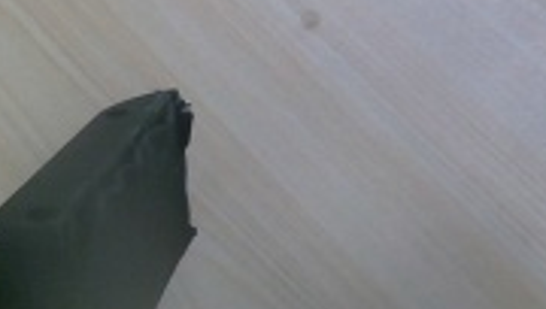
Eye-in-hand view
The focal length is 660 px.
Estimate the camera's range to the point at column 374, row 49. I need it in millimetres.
199 millimetres.
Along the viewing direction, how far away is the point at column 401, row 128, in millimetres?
194 millimetres.
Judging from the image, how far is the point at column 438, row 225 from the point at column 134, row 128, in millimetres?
122 millimetres.
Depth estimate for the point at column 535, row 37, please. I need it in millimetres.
184 millimetres.
